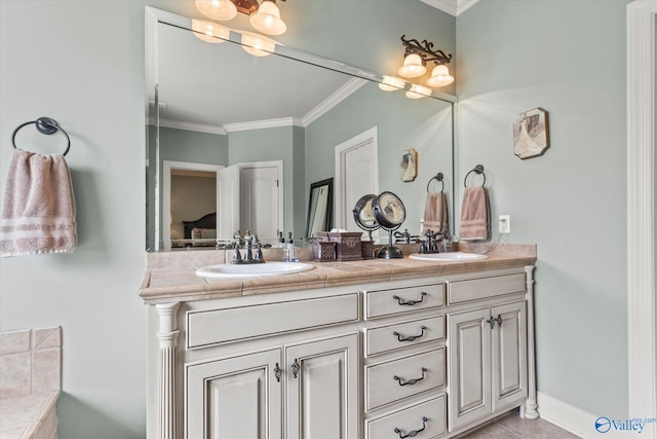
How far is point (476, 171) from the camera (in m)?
2.17
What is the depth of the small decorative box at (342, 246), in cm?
169.2
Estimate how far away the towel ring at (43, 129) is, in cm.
125.1
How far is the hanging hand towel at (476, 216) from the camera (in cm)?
209.2
